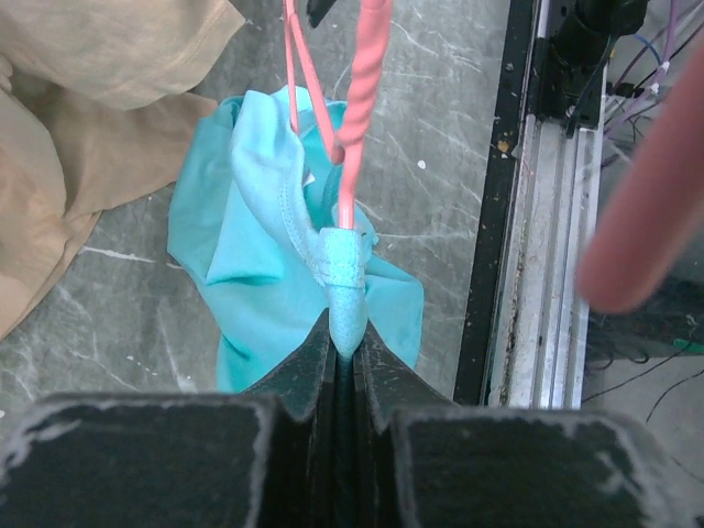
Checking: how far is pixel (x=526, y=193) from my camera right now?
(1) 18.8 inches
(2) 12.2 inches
1
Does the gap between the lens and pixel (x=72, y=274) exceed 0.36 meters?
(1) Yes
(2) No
1
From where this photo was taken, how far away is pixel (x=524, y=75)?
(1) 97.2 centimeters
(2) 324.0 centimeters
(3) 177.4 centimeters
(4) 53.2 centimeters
4
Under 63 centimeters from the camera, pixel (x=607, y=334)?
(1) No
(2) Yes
1
